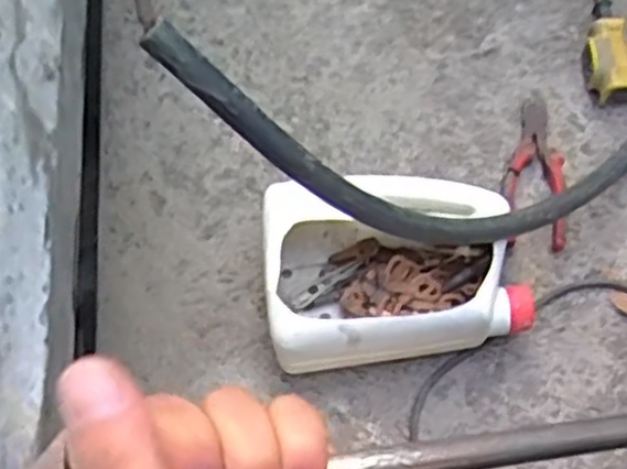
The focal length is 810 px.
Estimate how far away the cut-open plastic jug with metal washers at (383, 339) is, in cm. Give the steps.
Edges: (265, 297), (535, 297)
Physical size parallel to the image plane ≈ 24.6 cm
Size in pixels = 535 − 265 = 270 px
Distance = focal length × physical size ÷ size in pixels = 810 × 24.6 ÷ 270 = 73.8 cm
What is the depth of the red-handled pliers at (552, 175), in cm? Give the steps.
Edges: (547, 110), (551, 248)
Physical size parallel to the image plane ≈ 13.5 cm
Size in pixels = √((551 − 547)² + (248 − 110)²) = 138 px
Distance = focal length × physical size ÷ size in pixels = 810 × 13.5 ÷ 138 = 79.2 cm
